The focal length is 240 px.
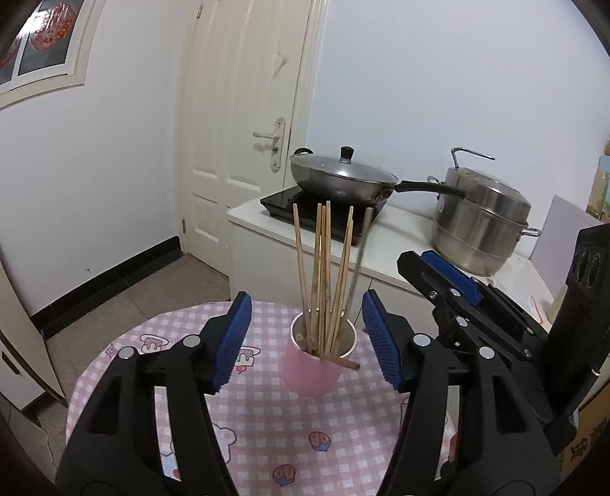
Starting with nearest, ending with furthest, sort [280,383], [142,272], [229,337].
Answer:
[229,337] → [280,383] → [142,272]

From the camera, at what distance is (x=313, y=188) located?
1.962ft

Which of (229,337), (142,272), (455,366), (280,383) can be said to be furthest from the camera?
(142,272)

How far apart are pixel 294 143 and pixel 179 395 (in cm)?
100.1

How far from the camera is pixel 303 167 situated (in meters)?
0.586

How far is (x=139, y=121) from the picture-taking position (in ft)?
3.356

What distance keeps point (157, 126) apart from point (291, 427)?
160.0 centimetres

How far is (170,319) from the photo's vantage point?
34.2cm

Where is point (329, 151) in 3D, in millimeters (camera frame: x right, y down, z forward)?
(90, -334, 904)

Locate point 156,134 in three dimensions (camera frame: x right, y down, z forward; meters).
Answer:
(-0.948, -0.633, 1.175)

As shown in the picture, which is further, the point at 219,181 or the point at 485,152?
the point at 219,181

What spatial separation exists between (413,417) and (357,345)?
348mm

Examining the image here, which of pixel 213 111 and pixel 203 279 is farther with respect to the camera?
pixel 203 279

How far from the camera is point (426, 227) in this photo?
722 millimetres

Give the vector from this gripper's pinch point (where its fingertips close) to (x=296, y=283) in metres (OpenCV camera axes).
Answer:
(-0.025, 0.081, 0.429)

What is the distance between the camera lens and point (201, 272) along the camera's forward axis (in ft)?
4.926

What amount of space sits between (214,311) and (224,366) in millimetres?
345

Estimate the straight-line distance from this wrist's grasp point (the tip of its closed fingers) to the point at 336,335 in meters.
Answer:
0.175

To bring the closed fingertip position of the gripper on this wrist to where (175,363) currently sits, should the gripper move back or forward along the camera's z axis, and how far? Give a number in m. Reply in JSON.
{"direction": "back", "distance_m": 0.067}

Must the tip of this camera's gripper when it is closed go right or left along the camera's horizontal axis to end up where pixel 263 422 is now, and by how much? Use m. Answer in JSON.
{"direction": "left", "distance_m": 0.054}

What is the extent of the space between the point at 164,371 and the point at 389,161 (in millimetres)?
889

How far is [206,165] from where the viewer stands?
1.249 meters

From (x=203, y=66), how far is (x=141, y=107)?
1.435 feet

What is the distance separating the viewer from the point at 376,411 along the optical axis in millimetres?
251

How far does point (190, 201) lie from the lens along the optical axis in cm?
142.1

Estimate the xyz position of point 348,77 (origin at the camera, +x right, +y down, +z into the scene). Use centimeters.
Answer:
(15.9, -60.7, 75.3)

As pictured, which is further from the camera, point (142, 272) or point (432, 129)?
point (142, 272)
